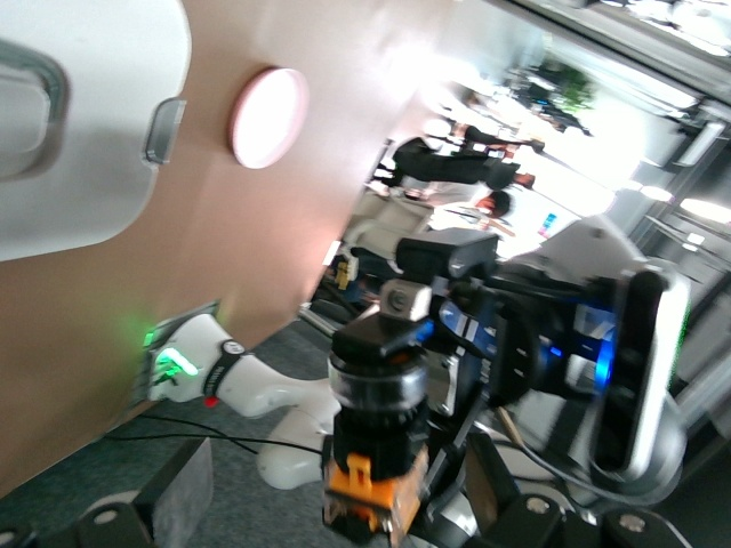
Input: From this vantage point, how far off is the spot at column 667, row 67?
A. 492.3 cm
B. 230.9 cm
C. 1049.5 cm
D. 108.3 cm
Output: D. 108.3 cm
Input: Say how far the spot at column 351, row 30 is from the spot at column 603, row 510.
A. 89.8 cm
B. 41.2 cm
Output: A. 89.8 cm
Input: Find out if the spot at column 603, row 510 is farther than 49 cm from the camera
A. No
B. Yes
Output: A. No
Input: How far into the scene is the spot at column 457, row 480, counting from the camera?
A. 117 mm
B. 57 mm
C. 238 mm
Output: C. 238 mm
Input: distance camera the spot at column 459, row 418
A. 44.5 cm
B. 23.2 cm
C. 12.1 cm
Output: B. 23.2 cm
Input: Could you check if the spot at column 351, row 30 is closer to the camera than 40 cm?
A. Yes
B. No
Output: B. No
